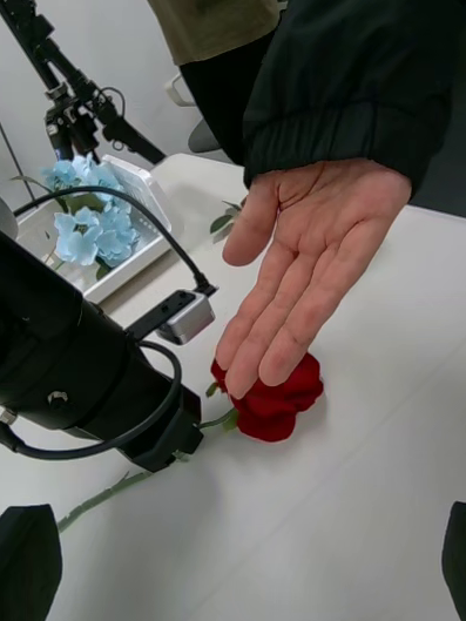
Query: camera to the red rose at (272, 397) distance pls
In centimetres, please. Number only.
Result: 35.6
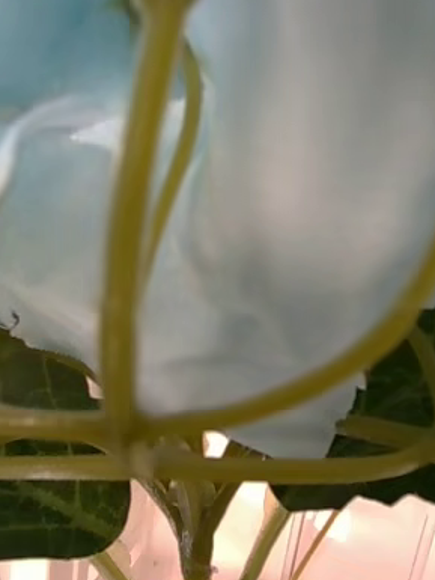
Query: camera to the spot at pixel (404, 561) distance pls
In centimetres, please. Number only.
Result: 28.2
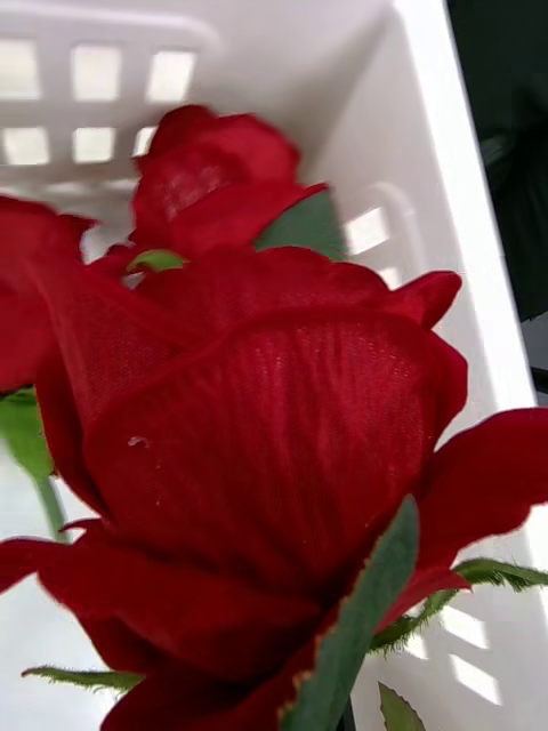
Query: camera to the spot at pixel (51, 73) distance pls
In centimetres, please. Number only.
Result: 13.9
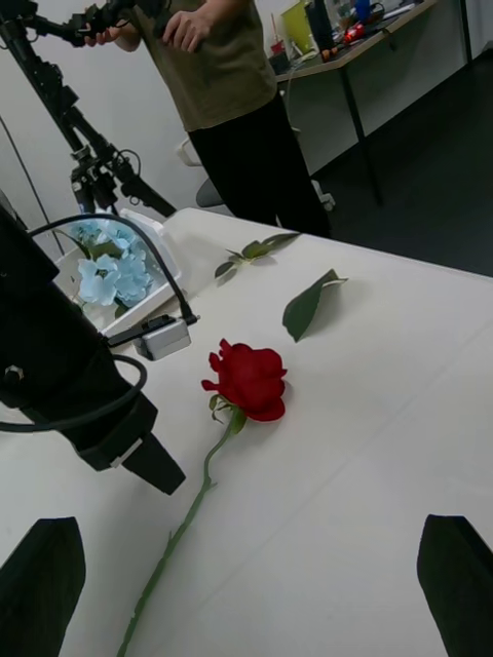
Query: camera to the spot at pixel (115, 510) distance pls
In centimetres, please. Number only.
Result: 41.5
